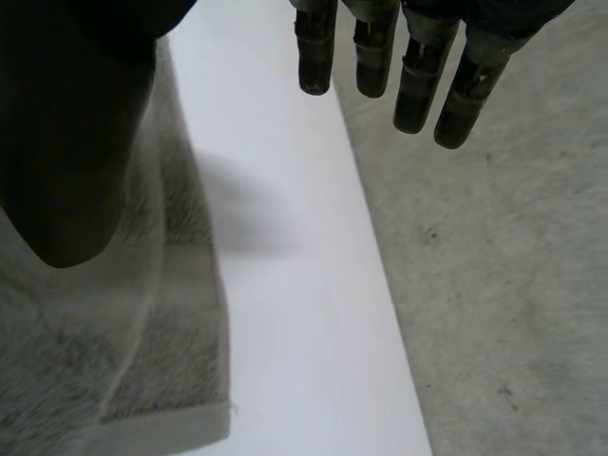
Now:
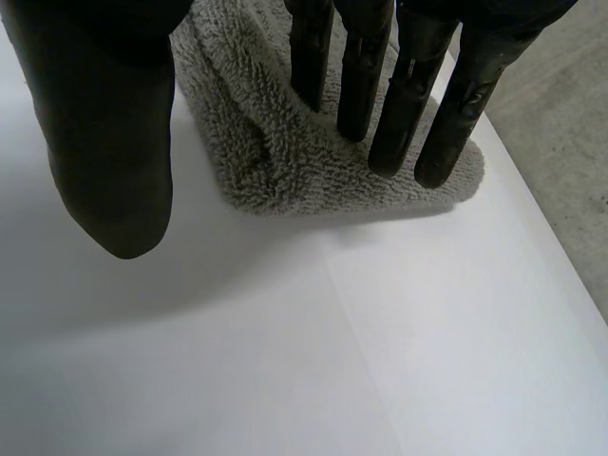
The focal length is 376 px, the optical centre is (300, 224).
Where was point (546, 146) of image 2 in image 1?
[391, 165]
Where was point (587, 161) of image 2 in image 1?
[423, 188]
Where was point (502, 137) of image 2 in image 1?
[353, 146]
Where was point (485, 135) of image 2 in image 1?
[331, 137]
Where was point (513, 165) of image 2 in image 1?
[355, 178]
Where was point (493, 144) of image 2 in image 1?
[337, 149]
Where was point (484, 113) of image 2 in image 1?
[342, 117]
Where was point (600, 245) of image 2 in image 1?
[419, 279]
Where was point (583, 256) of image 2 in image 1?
[402, 289]
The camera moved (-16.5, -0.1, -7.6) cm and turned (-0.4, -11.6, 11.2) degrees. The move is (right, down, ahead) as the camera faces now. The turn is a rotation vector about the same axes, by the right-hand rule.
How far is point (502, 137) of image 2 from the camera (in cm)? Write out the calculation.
Same point in image 1: (353, 146)
Lens distortion: small
Without the rotation = (353, 146) rotated by (0.4, 11.6, -11.2) degrees = (416, 123)
Shift in x = 416 - 502 = -86 px
Pixels from centre = 416 - 300 = 116 px
Depth = (focal length * move right - pixels from centre * move ahead) / shift = (376 * (-16.5) - 116 * (-7.6)) / (-86) = (-6204 - (-881.6)) / (-86) = -5322.4 / (-86) = 61.9 cm
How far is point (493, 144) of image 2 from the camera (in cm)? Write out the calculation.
Same point in image 1: (337, 149)
Lens distortion: small
Without the rotation = (337, 149) rotated by (0.4, 11.6, -11.2) degrees = (400, 130)
Shift in x = 400 - 493 = -93 px
Pixels from centre = 400 - 300 = 100 px
Depth = (focal length * move right - pixels from centre * move ahead) / shift = (376 * (-16.5) - 100 * (-7.6)) / (-93) = (-6204 - (-760)) / (-93) = -5444 / (-93) = 58.5 cm
